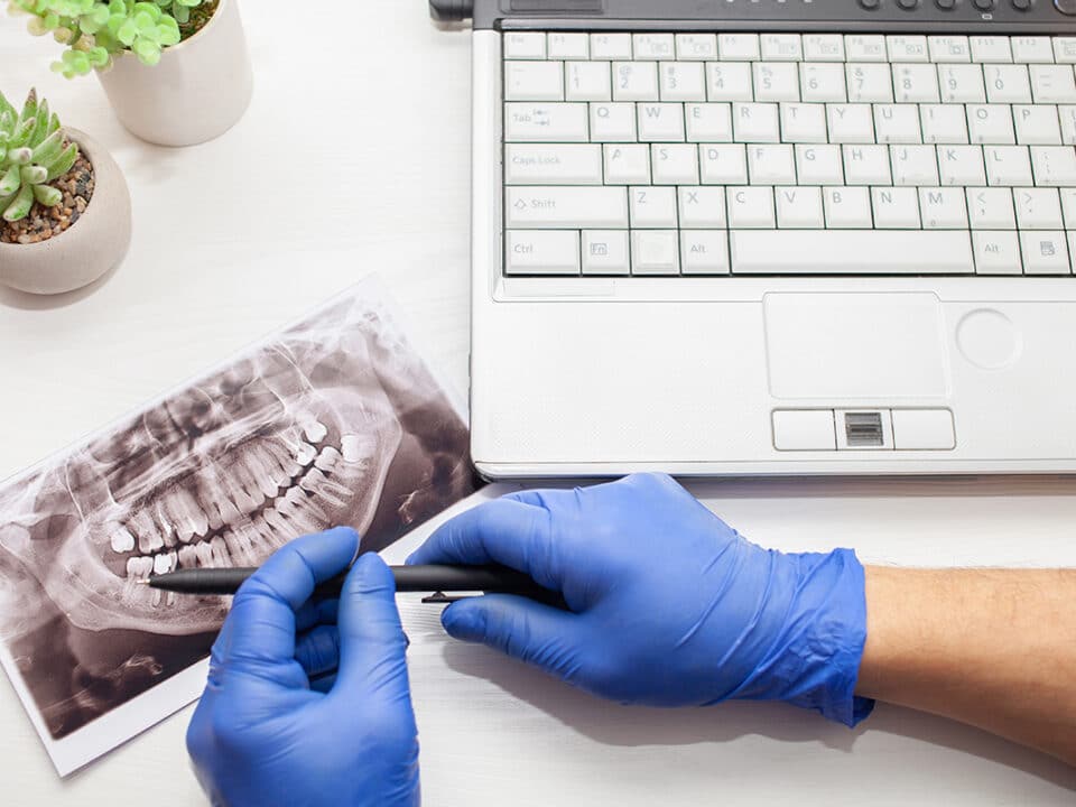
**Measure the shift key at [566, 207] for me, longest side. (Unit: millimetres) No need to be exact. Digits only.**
47

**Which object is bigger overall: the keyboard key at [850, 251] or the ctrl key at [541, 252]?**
keyboard key

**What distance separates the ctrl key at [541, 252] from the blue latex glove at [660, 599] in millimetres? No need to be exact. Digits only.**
137

